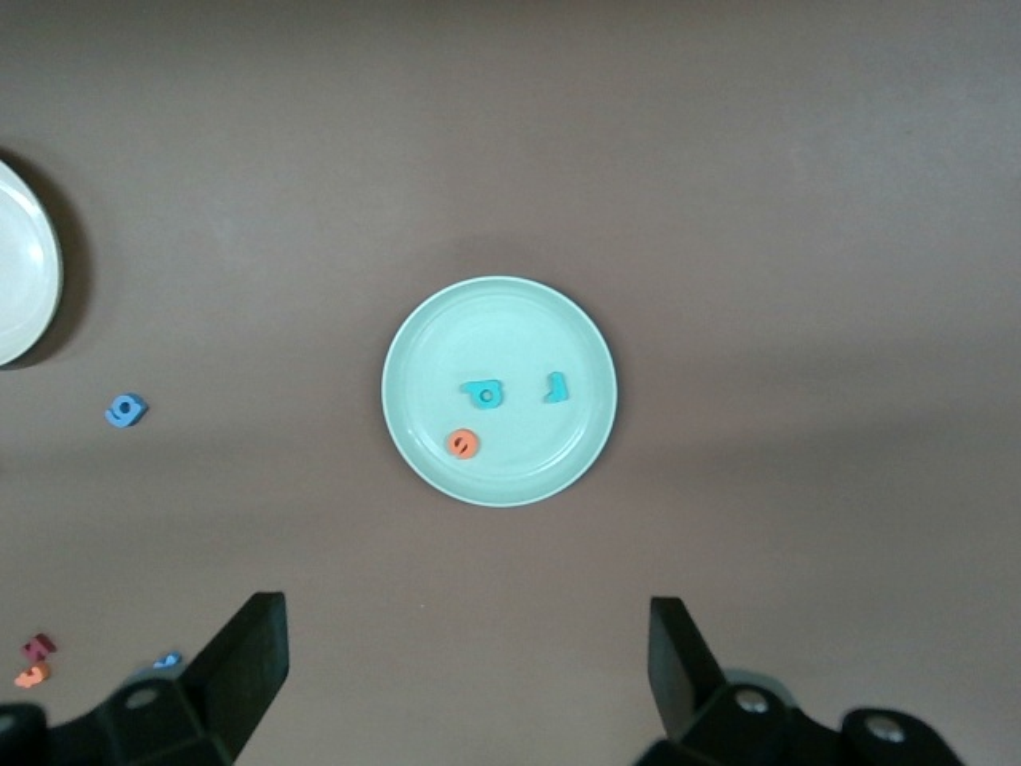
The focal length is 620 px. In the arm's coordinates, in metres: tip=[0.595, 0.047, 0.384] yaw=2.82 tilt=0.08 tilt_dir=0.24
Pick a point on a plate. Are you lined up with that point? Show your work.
Plate: pixel (498, 371)
Going straight down, the gripper lands at: (526, 385)
Offset right in the image: about -0.023 m
Offset up in the image: about 0.013 m
Image right, in the arm's axes = (cos(yaw), sin(yaw)) = (cos(2.82), sin(2.82)) = (-0.949, 0.316)
Image up, in the arm's axes = (-sin(yaw), cos(yaw)) = (-0.316, -0.949)
Move = offset right * image right + offset up * image up = -0.023 * (-0.949, 0.316) + 0.013 * (-0.316, -0.949) = (0.018, -0.020) m
Goal = tip + move = (0.595, 0.047) + (0.018, -0.020) = (0.613, 0.027) m
Distance to move = sqrt(0.018^2 + (-0.020)^2) = 0.027 m
Lined up (within 0.02 m)? 0.027 >= 0.02, so no
